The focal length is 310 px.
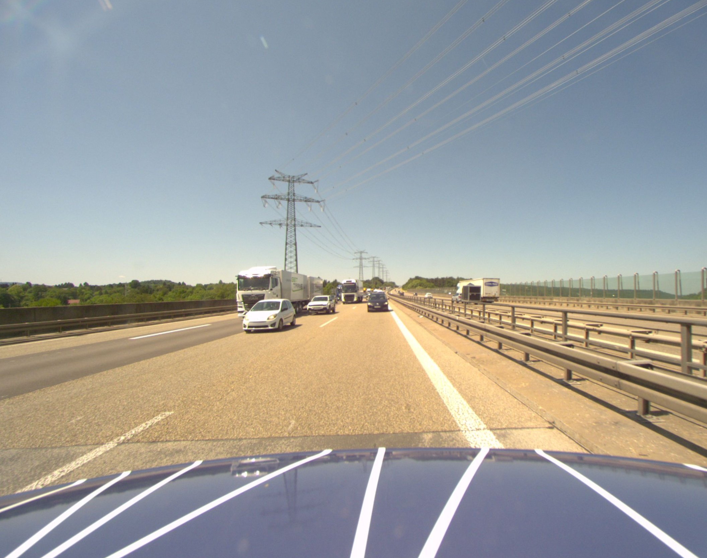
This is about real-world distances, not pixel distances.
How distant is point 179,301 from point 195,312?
1.60m

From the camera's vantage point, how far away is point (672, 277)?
2285 cm

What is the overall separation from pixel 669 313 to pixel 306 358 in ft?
98.9

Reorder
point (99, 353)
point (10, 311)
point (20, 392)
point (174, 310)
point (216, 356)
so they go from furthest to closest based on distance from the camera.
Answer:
point (174, 310)
point (10, 311)
point (99, 353)
point (216, 356)
point (20, 392)

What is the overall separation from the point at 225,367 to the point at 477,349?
21.2 ft

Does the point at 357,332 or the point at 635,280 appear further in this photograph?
the point at 635,280

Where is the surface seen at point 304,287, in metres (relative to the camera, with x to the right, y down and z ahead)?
(-4.53, 0.87, 30.20)

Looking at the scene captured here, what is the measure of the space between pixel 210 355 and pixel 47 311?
12.8 m

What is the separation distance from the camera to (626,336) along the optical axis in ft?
19.6

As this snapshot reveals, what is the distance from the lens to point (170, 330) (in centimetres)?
1813

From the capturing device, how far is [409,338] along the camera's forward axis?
418 inches

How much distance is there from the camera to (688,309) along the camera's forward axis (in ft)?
67.0

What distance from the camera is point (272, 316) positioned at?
46.0 ft

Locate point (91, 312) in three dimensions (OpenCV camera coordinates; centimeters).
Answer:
(-1469, 195, 1881)

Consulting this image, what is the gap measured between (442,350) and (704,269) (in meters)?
27.0

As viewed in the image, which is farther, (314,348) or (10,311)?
(10,311)

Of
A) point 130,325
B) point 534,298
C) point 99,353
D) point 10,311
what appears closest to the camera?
point 99,353

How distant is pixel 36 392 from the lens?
255 inches

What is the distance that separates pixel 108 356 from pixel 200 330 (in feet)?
23.3

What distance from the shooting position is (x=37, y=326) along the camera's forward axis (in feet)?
48.5

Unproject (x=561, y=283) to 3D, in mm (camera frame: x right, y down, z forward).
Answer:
(27975, 649, 38415)

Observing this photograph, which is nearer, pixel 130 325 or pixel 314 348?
pixel 314 348

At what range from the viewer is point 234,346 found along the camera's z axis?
36.3 feet
